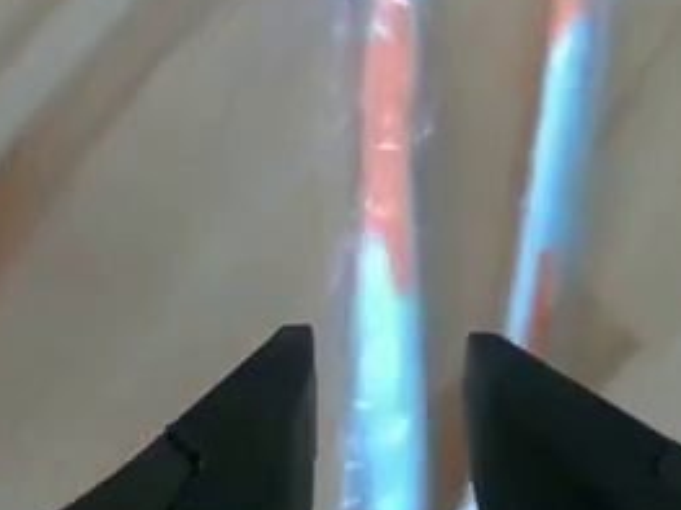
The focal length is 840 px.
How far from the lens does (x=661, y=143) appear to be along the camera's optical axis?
0.197 m

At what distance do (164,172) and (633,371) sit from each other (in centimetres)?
11.6

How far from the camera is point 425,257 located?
0.176m

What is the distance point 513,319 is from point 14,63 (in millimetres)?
113

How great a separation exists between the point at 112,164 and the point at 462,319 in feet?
0.258

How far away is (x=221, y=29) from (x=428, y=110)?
0.046 metres

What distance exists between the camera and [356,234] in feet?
0.557

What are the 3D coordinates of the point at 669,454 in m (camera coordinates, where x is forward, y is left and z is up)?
(0.071, -0.027, -0.017)

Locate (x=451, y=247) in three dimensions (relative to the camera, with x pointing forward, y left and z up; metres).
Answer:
(0.178, -0.023, 0.002)

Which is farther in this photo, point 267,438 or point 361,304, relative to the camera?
point 361,304

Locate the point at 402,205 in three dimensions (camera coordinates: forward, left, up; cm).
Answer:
(17.3, -1.3, 1.0)

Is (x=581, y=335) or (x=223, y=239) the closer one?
(x=223, y=239)

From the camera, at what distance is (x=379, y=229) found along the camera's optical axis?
17.1 cm

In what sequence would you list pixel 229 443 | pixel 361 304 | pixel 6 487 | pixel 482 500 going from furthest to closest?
pixel 361 304
pixel 6 487
pixel 482 500
pixel 229 443

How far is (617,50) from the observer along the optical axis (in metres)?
0.191

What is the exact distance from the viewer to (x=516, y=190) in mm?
183

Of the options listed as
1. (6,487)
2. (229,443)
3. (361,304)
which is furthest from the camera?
(361,304)

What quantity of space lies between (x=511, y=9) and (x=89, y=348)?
0.368ft

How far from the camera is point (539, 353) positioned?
7.38 inches

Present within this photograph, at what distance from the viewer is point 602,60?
190 mm

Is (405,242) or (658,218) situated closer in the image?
(405,242)

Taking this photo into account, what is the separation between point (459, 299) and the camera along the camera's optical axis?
0.586 feet
